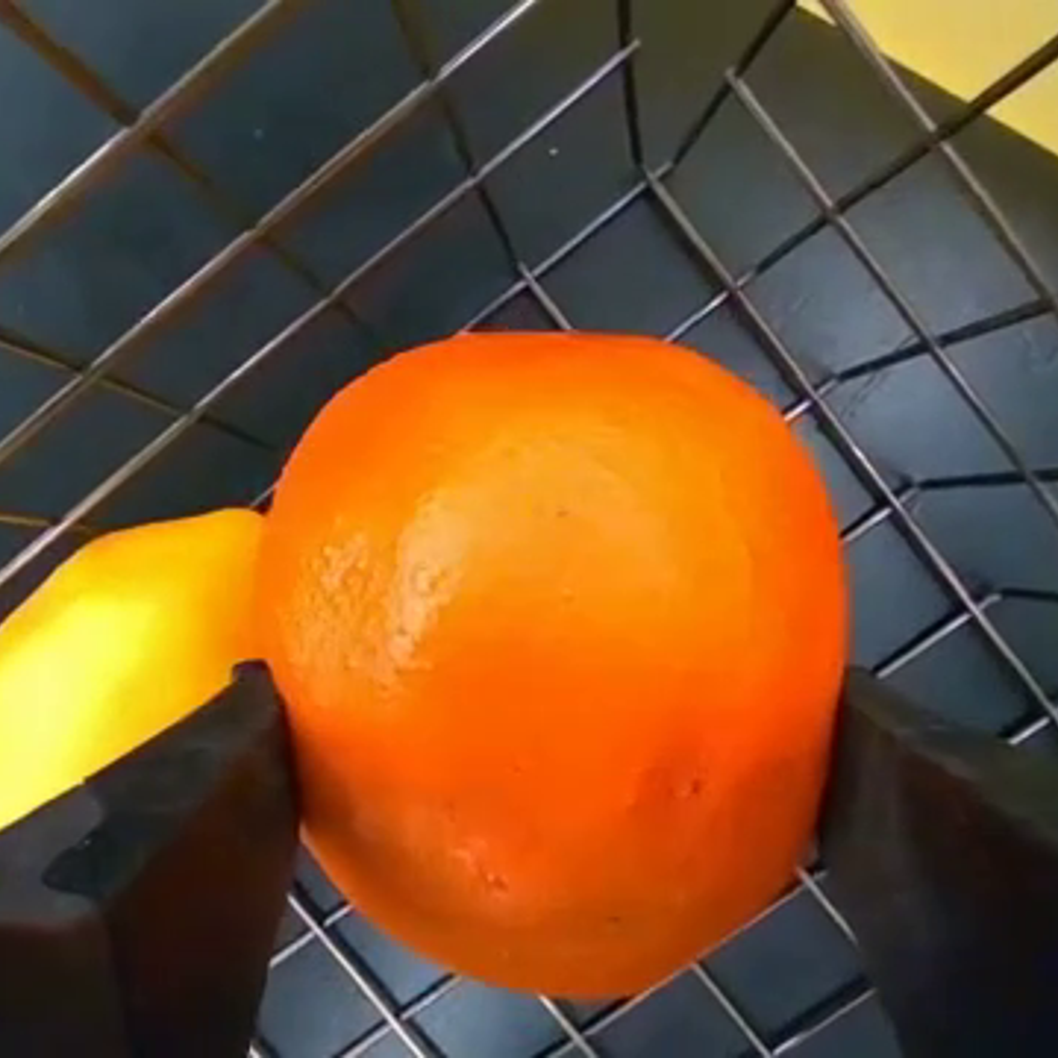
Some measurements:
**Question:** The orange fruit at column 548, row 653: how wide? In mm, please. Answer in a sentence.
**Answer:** A grasp on the orange fruit at column 548, row 653 requires a jaw opening of about 56 mm.

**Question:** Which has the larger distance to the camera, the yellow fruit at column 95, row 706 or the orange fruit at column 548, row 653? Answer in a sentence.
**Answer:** In terms of distance to the camera, between the yellow fruit at column 95, row 706 and the orange fruit at column 548, row 653 the larger belongs to the yellow fruit.

